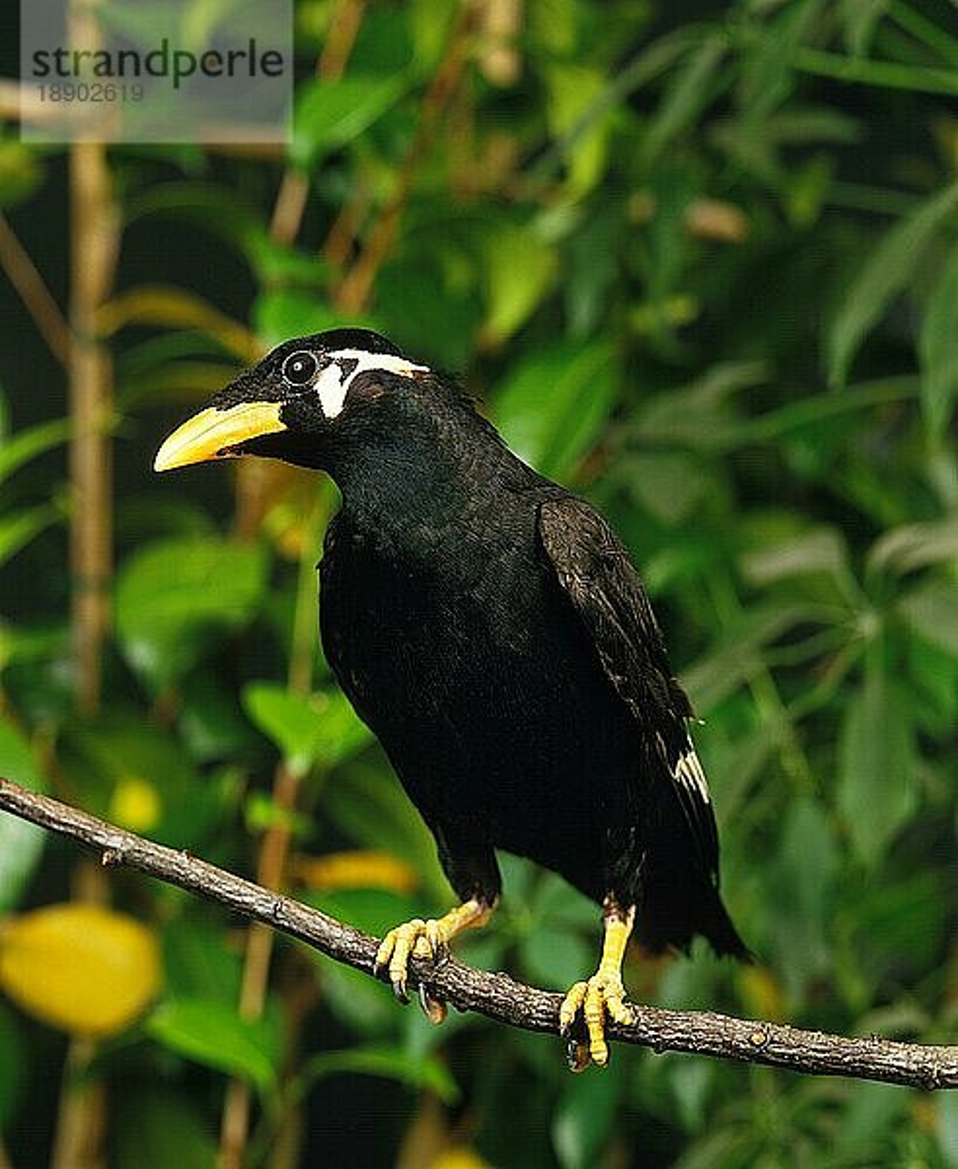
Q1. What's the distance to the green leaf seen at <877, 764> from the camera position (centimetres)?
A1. 120.7 centimetres

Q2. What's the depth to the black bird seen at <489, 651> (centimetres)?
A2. 89.7 centimetres

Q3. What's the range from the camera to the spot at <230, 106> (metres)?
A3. 1.574 metres

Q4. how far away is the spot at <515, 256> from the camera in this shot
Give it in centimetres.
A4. 155.6 centimetres

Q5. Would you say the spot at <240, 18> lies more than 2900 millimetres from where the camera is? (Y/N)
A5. N

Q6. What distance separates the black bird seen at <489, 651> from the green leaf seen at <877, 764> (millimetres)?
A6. 356 millimetres

